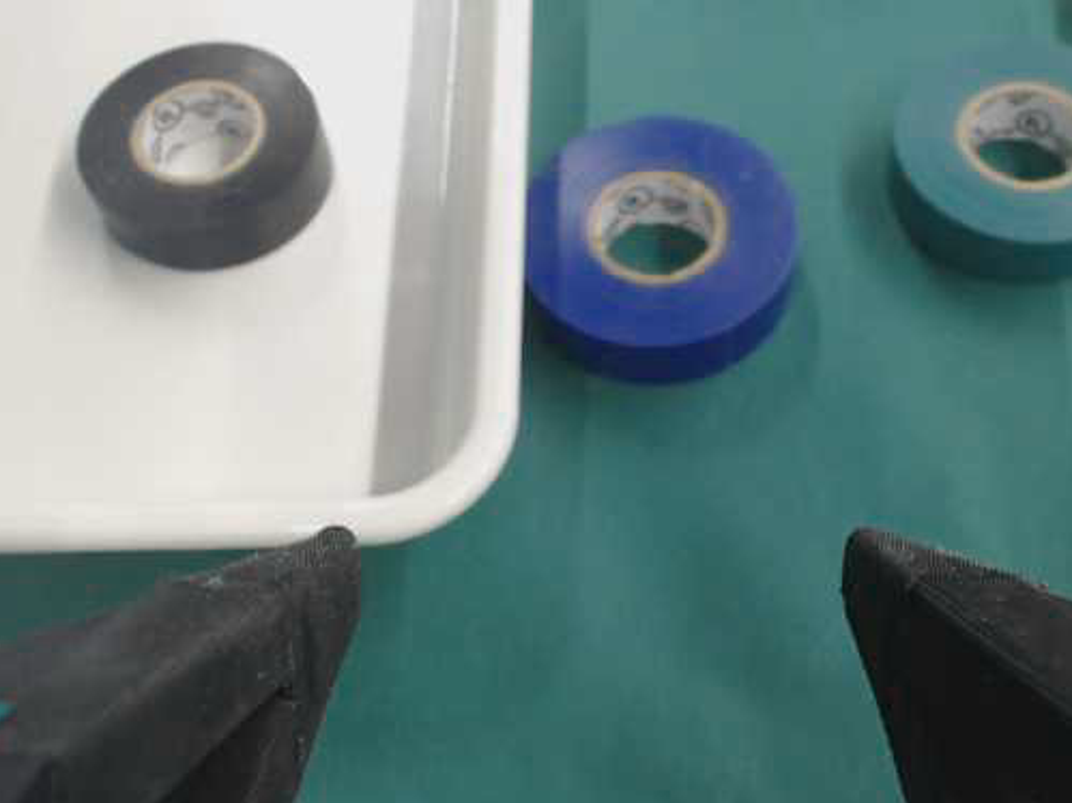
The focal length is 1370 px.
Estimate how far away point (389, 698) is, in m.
0.321
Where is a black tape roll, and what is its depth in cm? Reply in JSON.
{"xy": [203, 151], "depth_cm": 39.3}
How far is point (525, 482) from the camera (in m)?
0.345
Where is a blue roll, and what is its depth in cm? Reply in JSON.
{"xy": [647, 327], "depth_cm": 34.3}
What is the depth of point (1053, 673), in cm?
11.0
